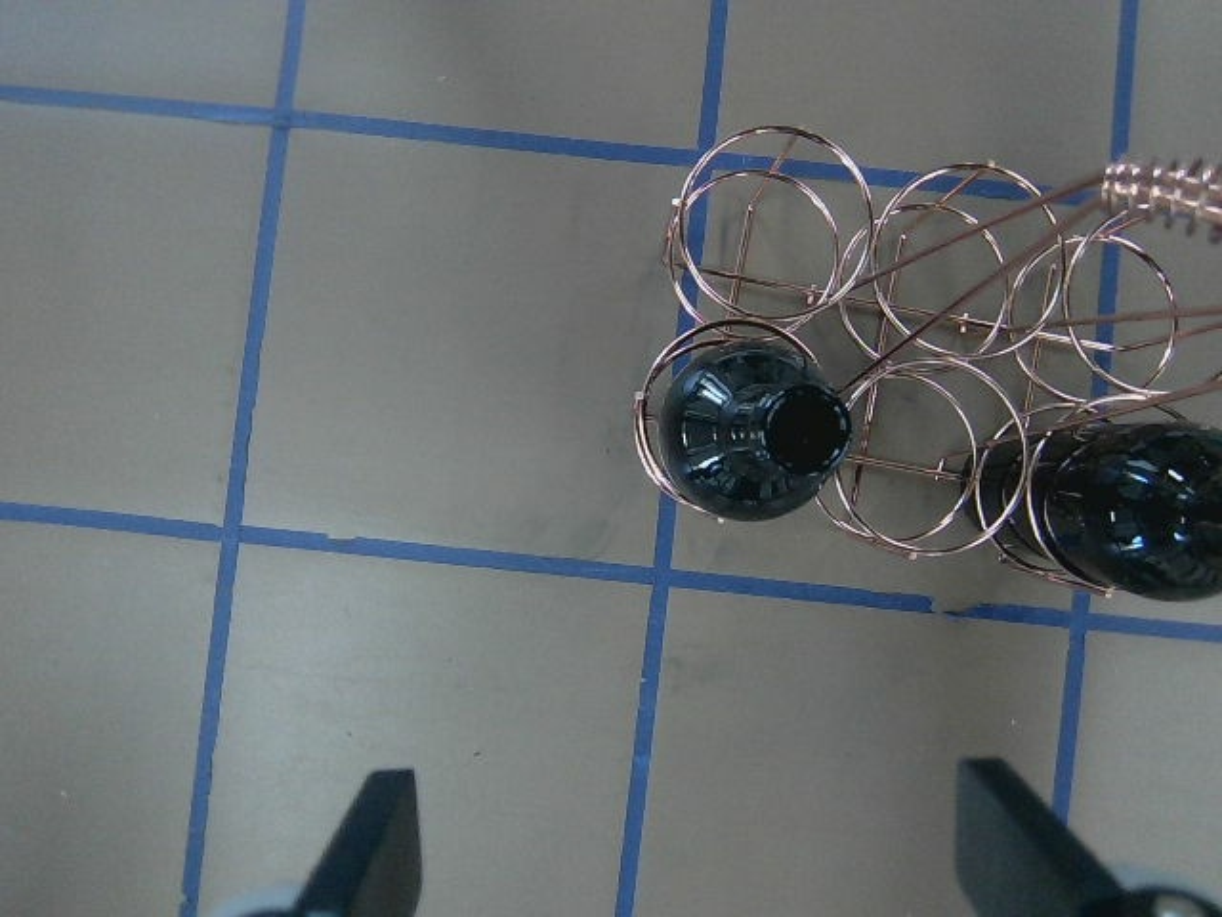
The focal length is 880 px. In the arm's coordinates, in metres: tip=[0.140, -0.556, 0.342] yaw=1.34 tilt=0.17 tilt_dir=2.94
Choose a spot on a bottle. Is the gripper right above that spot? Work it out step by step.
Bottle: at (757, 430)
Spot straight below the gripper: (643, 608)
Gap right in the picture ~ 0.028 m
Gap up in the picture ~ 0.073 m
Picture right, in the arm's axes = (cos(yaw), sin(yaw)) = (cos(1.34), sin(1.34)) = (0.229, 0.973)
Picture up, in the arm's axes = (-sin(yaw), cos(yaw)) = (-0.973, 0.229)
Move = gap right * picture right + gap up * picture up = 0.028 * (0.229, 0.973) + 0.073 * (-0.973, 0.229) = (-0.065, 0.044) m
Goal = tip + move = (0.140, -0.556) + (-0.065, 0.044) = (0.075, -0.512) m
Length of the move = sqrt((-0.065)**2 + 0.044**2) = 0.078 m
Lined up (within 0.02 m)? 0.078 >= 0.02, so no
